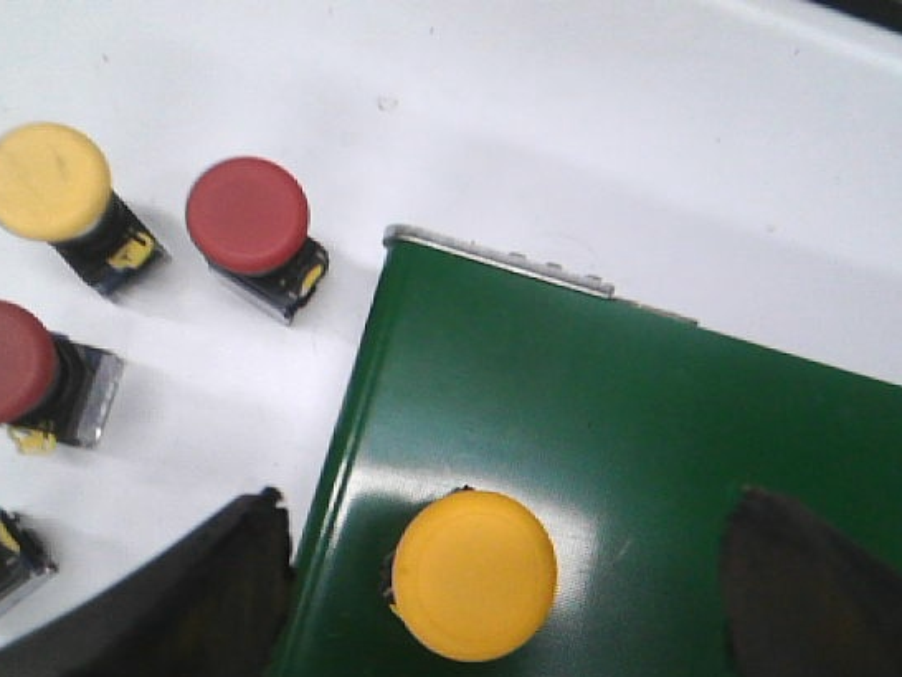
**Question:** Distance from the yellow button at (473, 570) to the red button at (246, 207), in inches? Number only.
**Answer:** 5.8

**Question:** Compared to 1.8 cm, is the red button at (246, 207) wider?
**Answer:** yes

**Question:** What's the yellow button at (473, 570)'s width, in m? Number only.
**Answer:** 0.038

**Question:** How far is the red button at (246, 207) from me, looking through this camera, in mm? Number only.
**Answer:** 263

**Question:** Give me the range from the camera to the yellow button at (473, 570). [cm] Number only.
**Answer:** 18.5

